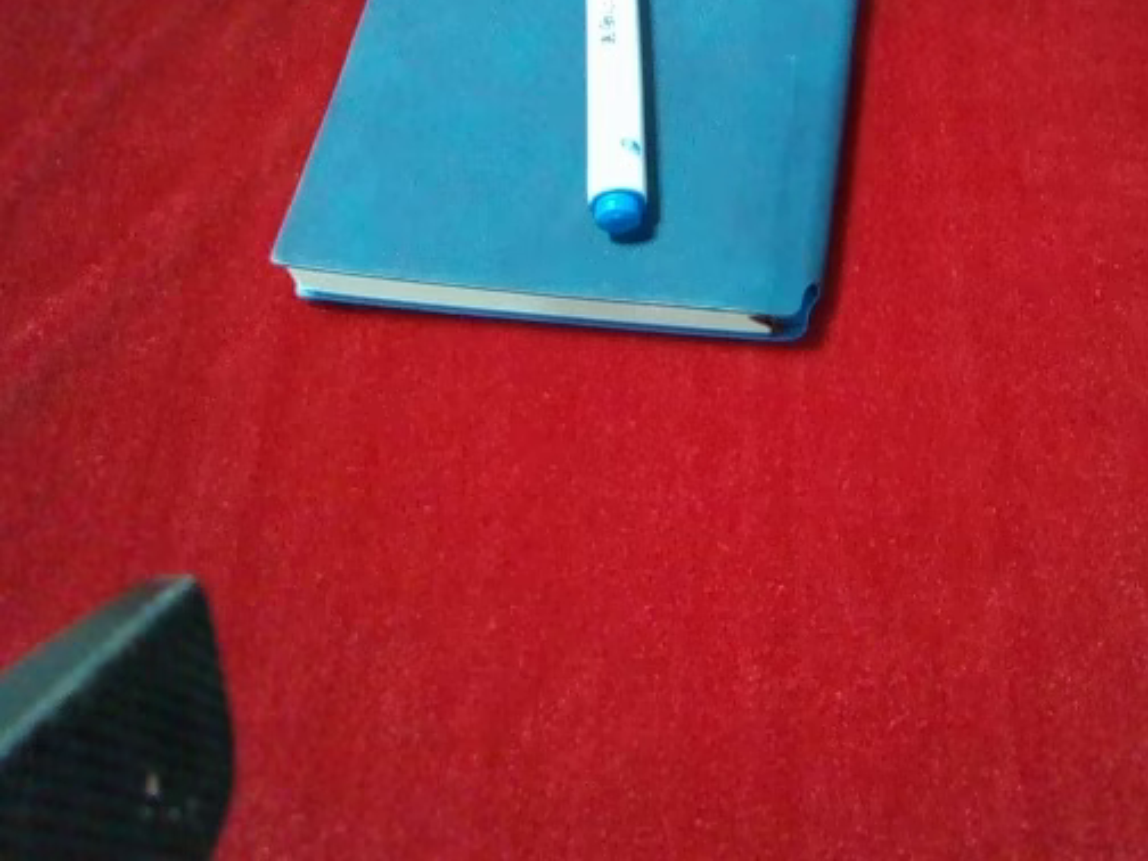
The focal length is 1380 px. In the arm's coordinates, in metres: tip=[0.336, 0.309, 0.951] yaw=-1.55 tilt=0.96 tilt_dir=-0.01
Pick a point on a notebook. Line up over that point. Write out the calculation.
Notebook: at (730, 108)
Where the gripper would land: below the image
Error right in the image ~ 0.003 m
Error up in the image ~ 0.229 m
Image right, in the arm's axes = (cos(yaw), sin(yaw)) = (cos(-1.55), sin(-1.55)) = (0.021, -1.000)
Image up, in the arm's axes = (-sin(yaw), cos(yaw)) = (1.000, 0.021)
Move = error right * image right + error up * image up = 0.003 * (0.021, -1.000) + 0.229 * (1.000, 0.021) = (0.229, 0.002) m
Goal = tip + move = (0.336, 0.309) + (0.229, 0.002) = (0.565, 0.311) m
Length of the move = sqrt(0.229**2 + 0.002**2) = 0.229 m
Lined up already (within 0.02 m)? 0.229 >= 0.02, so no
